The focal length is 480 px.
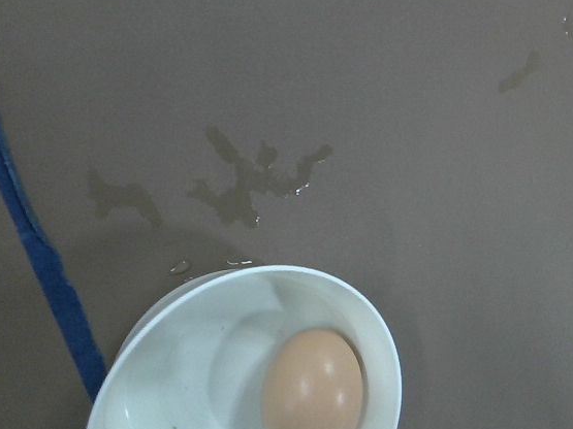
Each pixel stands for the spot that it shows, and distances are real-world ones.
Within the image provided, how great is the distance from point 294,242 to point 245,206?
3.0 centimetres

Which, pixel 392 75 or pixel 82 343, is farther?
pixel 392 75

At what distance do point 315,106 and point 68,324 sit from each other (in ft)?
0.450

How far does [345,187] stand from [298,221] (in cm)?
2.9

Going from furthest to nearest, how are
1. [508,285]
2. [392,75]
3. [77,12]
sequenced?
[508,285]
[392,75]
[77,12]

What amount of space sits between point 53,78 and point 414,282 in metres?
0.192

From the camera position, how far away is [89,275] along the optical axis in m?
0.187

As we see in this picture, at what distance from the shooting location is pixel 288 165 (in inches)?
8.53

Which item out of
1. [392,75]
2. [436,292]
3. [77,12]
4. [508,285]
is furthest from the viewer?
[508,285]

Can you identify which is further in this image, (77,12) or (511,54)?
(511,54)

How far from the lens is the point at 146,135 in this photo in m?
0.190

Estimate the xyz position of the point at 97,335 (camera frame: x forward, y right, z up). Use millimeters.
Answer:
(191, -75, -48)

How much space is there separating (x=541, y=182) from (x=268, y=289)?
188mm

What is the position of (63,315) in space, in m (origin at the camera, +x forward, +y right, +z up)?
(0.185, -0.085, -0.038)

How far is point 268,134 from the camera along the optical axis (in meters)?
0.211

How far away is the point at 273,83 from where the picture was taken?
0.685ft

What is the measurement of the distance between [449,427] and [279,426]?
0.136 metres

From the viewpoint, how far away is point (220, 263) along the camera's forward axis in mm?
209

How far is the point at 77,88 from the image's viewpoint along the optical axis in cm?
17.8

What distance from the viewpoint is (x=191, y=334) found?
0.659ft

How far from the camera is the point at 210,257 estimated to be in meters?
0.206

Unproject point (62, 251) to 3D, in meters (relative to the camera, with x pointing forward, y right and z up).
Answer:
(0.183, -0.084, -0.014)

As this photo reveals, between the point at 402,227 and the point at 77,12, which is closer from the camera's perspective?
the point at 77,12
